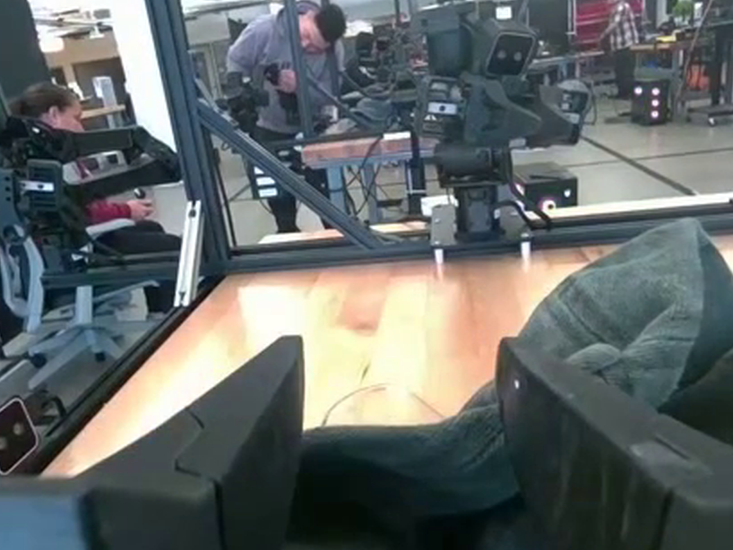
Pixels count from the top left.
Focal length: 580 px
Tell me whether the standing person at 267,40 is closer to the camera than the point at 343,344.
nope
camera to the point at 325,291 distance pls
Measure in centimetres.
70.1
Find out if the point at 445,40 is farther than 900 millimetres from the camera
nope
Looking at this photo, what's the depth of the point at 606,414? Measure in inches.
3.0
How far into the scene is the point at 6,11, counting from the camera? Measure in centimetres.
289.3
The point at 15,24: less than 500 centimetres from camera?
yep
